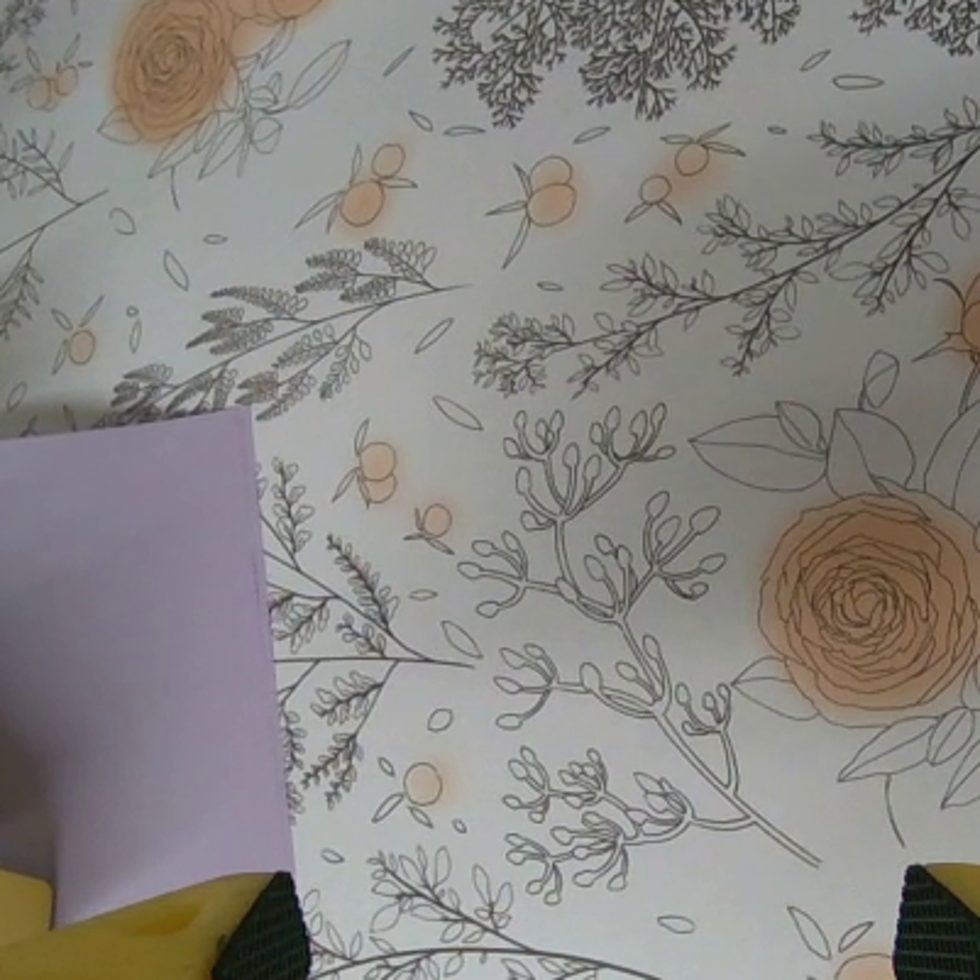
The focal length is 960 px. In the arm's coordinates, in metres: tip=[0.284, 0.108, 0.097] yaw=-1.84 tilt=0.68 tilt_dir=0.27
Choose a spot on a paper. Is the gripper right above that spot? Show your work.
Paper: pixel (96, 651)
Where the gripper would land: (784, 803)
Offset right in the image ≈ -0.168 m
Offset up in the image ≈ 0.033 m
Image right, in the arm's axes = (cos(yaw), sin(yaw)) = (cos(-1.84), sin(-1.84)) = (-0.266, -0.964)
Image up, in the arm's axes = (-sin(yaw), cos(yaw)) = (0.964, -0.266)
Move = offset right × image right + offset up × image up = -0.168 × (-0.266, -0.964) + 0.033 × (0.964, -0.266) = (0.077, 0.153) m
New position = tip + move = (0.284, 0.108) + (0.077, 0.153) = (0.361, 0.261) m
Distance to move = √(0.077² + 0.153²) = 0.171 m
Lined up (within 0.02 m)? 0.171 ≥ 0.02, so no
